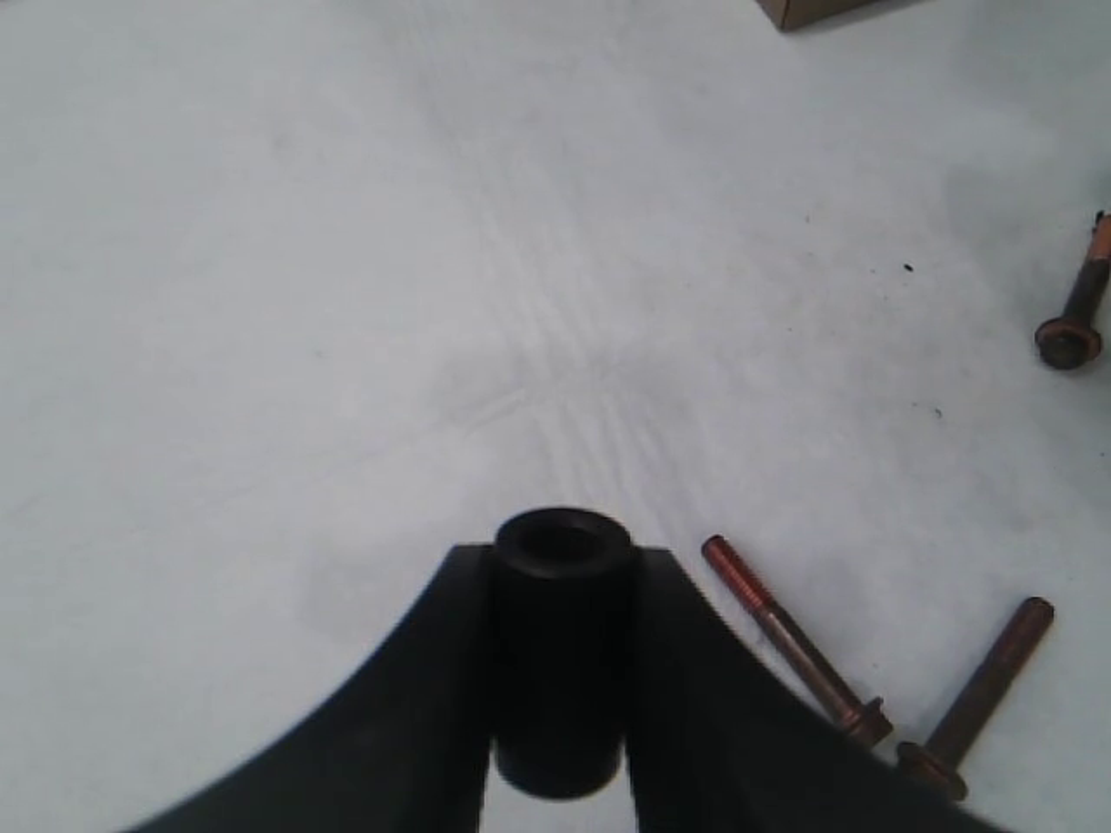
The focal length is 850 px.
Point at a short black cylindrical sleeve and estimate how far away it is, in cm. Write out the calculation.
Pixel: (559, 679)
Edges: (549, 799), (571, 508)
Apparent span = sqrt((571 - 549)^2 + (799 - 508)^2) = 292 px
True span ≈ 3.8 cm
Distance from the camera = focal length * true span / apparent span = 850 * 3.8 / 292 = 11.1 cm
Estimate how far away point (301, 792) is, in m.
0.063
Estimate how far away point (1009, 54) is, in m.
0.382
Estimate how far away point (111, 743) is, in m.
0.261
